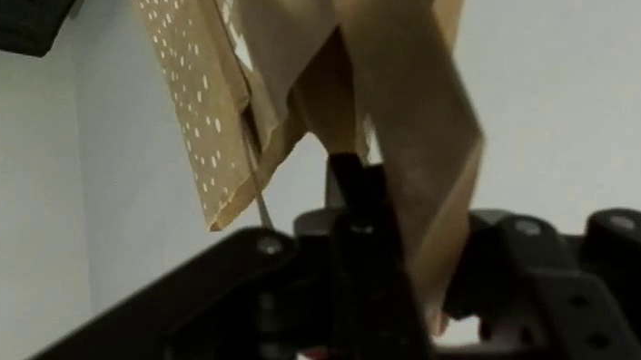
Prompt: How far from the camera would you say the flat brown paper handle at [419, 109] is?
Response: I'd estimate 0.126 meters.

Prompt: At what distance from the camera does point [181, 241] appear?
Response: 0.999 meters, roughly.

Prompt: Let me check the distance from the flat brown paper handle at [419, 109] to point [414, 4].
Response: About 0.019 meters, straight-line.

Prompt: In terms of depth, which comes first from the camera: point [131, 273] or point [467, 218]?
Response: I'd say point [467, 218].

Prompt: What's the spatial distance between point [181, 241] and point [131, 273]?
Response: I'd say 0.185 meters.

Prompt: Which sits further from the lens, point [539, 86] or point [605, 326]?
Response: Point [539, 86] is further.

